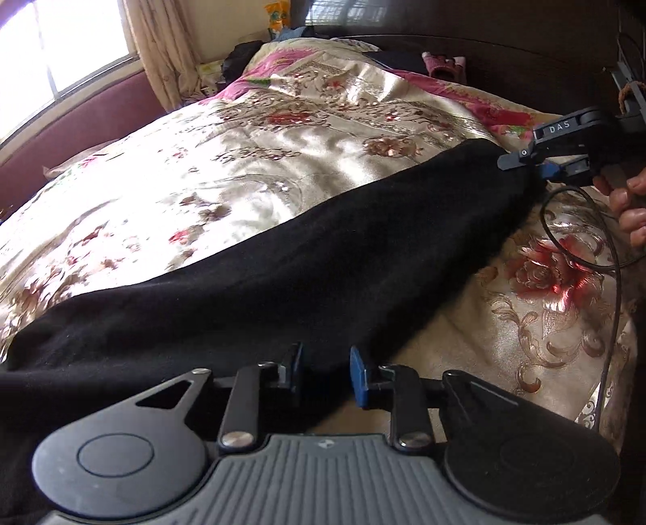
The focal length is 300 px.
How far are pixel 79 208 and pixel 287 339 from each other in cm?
58.8

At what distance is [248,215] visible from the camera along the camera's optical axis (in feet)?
1.087

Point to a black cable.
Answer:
[565, 225]

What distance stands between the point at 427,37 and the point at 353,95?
1.297ft

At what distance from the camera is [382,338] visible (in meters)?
0.187

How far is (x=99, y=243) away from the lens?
347 millimetres

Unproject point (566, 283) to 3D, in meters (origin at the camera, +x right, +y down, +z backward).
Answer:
(0.193, 0.003, -0.182)

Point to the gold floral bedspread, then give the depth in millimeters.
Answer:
(242, 169), 444 millimeters

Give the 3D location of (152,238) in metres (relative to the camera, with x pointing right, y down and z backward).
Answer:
(-0.216, -0.052, -0.331)

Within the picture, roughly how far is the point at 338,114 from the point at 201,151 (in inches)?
11.54

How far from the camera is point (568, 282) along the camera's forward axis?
18.1cm

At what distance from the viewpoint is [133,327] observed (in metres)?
0.192

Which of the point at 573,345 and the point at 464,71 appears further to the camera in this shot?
the point at 464,71

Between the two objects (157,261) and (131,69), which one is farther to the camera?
(131,69)

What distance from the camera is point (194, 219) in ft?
1.133

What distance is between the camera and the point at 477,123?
0.392 m

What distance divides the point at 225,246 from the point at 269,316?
0.130 m

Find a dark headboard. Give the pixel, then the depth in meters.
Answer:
(504, 53), 0.494 meters

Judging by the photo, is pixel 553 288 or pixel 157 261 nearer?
pixel 553 288

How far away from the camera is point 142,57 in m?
1.266
